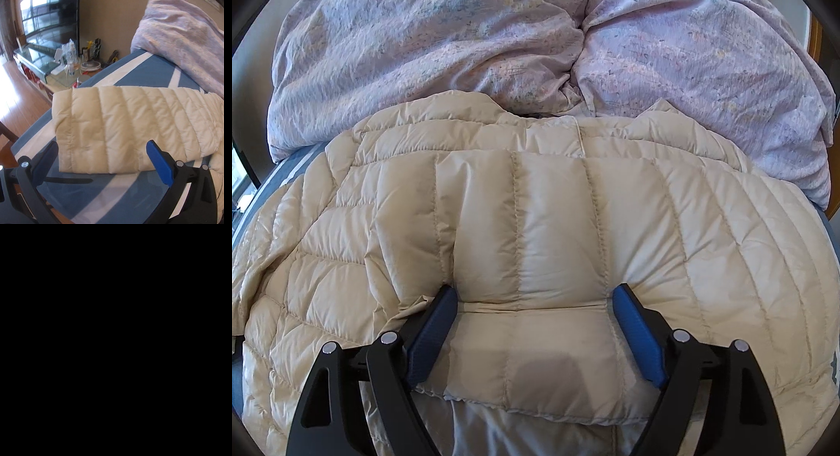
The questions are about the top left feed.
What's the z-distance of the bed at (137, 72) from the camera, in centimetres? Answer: Approx. 26.7 centimetres.
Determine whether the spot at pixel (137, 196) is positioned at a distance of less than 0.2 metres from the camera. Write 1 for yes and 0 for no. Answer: 1
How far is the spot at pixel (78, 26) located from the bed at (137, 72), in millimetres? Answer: Approx. 542 millimetres.
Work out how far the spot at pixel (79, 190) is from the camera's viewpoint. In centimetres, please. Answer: Approx. 10.9 centimetres.
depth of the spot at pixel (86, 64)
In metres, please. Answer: Approx. 0.671 metres.
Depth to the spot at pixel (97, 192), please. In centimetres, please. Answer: Approx. 11.1 centimetres.
